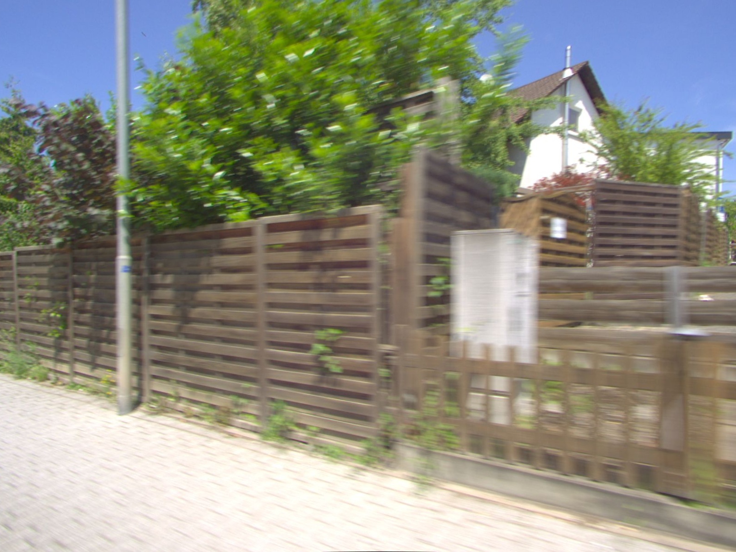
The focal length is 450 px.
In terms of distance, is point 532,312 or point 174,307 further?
point 174,307

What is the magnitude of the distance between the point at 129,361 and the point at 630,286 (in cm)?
501

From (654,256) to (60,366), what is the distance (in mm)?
8871

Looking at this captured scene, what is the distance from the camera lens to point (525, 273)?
3336 millimetres

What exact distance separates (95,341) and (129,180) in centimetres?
212

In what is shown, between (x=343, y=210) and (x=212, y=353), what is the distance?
76.0 inches

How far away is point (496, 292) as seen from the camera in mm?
3077

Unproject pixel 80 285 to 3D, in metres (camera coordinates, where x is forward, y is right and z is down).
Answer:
(5.87, -3.69, 0.12)

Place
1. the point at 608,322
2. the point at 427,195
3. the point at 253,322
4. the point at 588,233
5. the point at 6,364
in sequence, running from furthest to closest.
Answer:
the point at 6,364 > the point at 588,233 > the point at 608,322 > the point at 253,322 > the point at 427,195

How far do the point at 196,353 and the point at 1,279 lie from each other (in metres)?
5.21

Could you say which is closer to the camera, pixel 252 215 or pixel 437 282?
pixel 437 282

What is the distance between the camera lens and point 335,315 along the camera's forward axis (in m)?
3.50

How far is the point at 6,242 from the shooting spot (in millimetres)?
7600

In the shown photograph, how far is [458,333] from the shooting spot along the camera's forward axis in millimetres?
3190

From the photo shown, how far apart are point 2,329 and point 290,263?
663cm

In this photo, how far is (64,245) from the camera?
5968 millimetres

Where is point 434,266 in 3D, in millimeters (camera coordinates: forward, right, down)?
(3626, 536, -74)

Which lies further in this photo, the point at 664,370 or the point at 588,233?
the point at 588,233

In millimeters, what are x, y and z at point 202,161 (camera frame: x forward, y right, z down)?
(4446, -1606, -1071)

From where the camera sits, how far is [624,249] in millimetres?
6832

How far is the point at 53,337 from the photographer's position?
249 inches

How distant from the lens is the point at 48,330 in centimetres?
608

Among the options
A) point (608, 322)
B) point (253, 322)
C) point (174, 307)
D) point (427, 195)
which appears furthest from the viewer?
point (174, 307)
